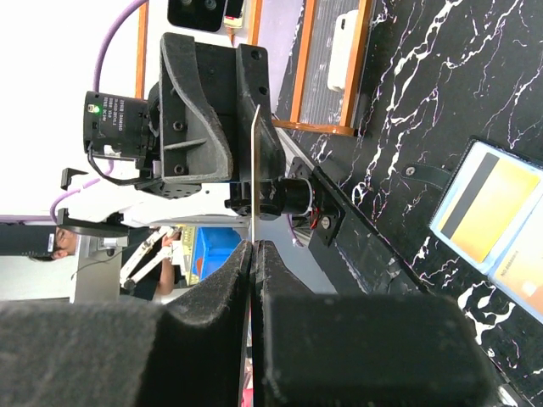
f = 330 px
sensor-to-surface at (349,205) distance = 19.3 inches
the surface at (374,111)/the surface at (297,269) farther from lens = the surface at (297,269)
farther of the surface at (403,238) and the surface at (367,270) = the surface at (367,270)
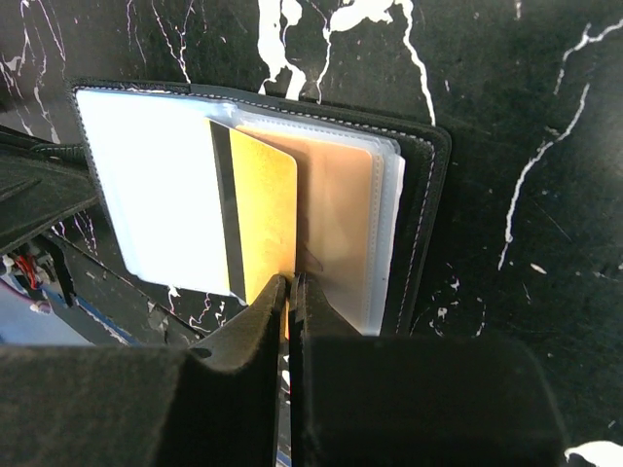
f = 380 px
sensor-to-surface at (315,162) distance = 4.8 inches
the surface at (337,179)/the surface at (186,186) farther from lens = the surface at (186,186)
farther of the surface at (494,153) and the surface at (269,377) = the surface at (494,153)
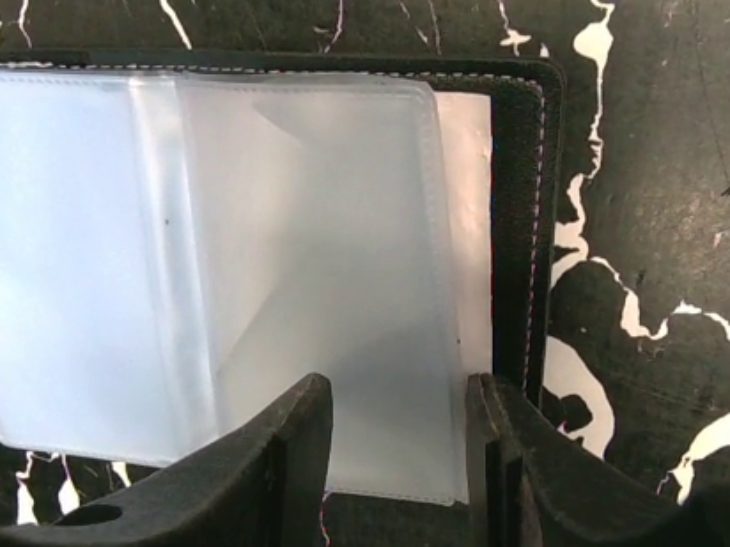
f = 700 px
sensor-to-surface at (461,353) distance = 6.0 inches
the surface at (163,45)/the surface at (660,4) farther from lens = the surface at (163,45)
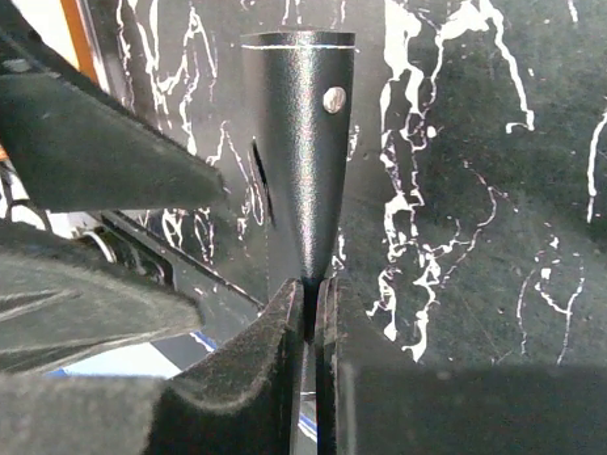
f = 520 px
sensor-to-surface at (32,361) distance = 6.1 inches
the surface at (293,283)/the surface at (585,92) farther from lens = the surface at (585,92)
